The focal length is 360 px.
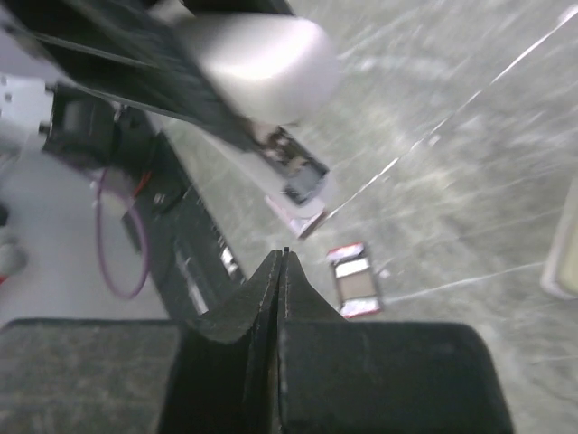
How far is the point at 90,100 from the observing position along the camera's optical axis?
41.4 cm

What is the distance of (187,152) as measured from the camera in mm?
496

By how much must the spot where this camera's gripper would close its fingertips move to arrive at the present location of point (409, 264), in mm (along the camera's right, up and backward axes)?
(116, -29, -194)

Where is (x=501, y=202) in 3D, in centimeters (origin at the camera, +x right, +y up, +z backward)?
(18.7, 1.1, -31.9)

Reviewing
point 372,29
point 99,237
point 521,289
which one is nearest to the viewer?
point 521,289

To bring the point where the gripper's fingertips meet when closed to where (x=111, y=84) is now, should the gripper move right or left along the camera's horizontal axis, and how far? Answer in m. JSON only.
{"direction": "left", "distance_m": 0.064}

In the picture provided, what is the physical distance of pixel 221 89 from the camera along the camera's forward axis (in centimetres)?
10.8

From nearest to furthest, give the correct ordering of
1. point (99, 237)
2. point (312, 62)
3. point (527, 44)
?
1. point (312, 62)
2. point (527, 44)
3. point (99, 237)

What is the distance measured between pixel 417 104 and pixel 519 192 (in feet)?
0.430

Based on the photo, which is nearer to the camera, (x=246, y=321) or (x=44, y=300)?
(x=246, y=321)

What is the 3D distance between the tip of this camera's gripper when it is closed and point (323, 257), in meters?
0.237

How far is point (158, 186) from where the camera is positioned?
0.496 meters

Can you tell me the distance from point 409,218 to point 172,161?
329 mm

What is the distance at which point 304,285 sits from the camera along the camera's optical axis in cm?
10.4

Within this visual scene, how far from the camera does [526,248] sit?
0.305 metres

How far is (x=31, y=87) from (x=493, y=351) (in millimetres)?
519

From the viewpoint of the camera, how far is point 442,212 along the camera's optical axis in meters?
0.339

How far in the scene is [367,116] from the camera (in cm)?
39.0

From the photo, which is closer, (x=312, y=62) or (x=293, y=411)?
(x=293, y=411)

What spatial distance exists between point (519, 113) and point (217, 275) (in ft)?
1.191

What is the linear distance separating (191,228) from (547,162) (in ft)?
1.294

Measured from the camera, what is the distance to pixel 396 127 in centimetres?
37.3

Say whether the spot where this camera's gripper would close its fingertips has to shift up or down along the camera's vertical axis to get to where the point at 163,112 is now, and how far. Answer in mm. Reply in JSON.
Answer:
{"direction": "up", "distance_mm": 56}

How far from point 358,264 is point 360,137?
138 mm

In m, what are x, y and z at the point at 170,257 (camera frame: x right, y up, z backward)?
(-0.166, -0.056, -0.468)

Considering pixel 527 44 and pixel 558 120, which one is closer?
pixel 558 120

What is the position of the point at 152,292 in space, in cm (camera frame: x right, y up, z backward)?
(-19.2, -10.3, -47.2)
